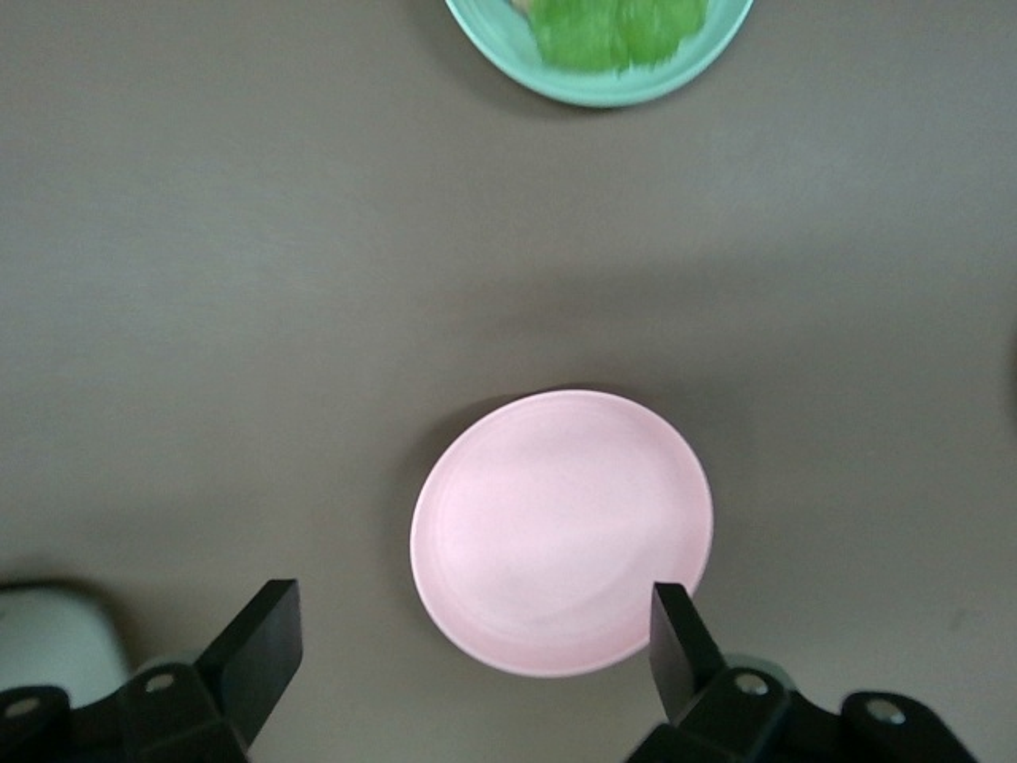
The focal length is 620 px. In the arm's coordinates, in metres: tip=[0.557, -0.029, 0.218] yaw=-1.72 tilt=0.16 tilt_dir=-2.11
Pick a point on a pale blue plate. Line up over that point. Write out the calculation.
Pale blue plate: at (502, 35)
Where the gripper would land: (443, 436)
Error right in the image: about 0.040 m
Error up in the image: about 0.227 m
Image right, in the arm's axes = (cos(yaw), sin(yaw)) = (cos(-1.72), sin(-1.72)) = (-0.149, -0.989)
Image up, in the arm's axes = (-sin(yaw), cos(yaw)) = (0.989, -0.149)
Move = error right * image right + error up * image up = 0.040 * (-0.149, -0.989) + 0.227 * (0.989, -0.149) = (0.219, -0.073) m
Goal = tip + move = (0.557, -0.029) + (0.219, -0.073) = (0.776, -0.102) m
Length of the move = sqrt(0.219^2 + (-0.073)^2) = 0.231 m
Lined up to begin with (within 0.02 m)? 0.231 >= 0.02, so no
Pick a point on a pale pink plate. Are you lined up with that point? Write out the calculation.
Pale pink plate: at (566, 501)
Where the gripper would land: (443, 436)
Error right in the image: about 0.079 m
Error up in the image: about -0.048 m
Image right, in the arm's axes = (cos(yaw), sin(yaw)) = (cos(-1.72), sin(-1.72)) = (-0.149, -0.989)
Image up, in the arm's axes = (-sin(yaw), cos(yaw)) = (0.989, -0.149)
Move = error right * image right + error up * image up = 0.079 * (-0.149, -0.989) + (-0.048) * (0.989, -0.149) = (-0.059, -0.071) m
Goal = tip + move = (0.557, -0.029) + (-0.059, -0.071) = (0.498, -0.100) m
Length of the move = sqrt((-0.059)^2 + (-0.071)^2) = 0.092 m
Lined up (within 0.02 m)? 0.092 >= 0.02, so no
